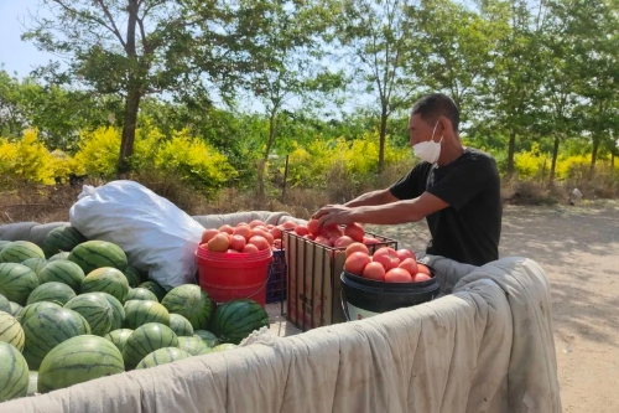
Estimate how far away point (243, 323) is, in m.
3.309
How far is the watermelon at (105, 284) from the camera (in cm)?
327.5
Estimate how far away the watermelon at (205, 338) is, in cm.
314.2
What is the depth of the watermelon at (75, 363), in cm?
224.8
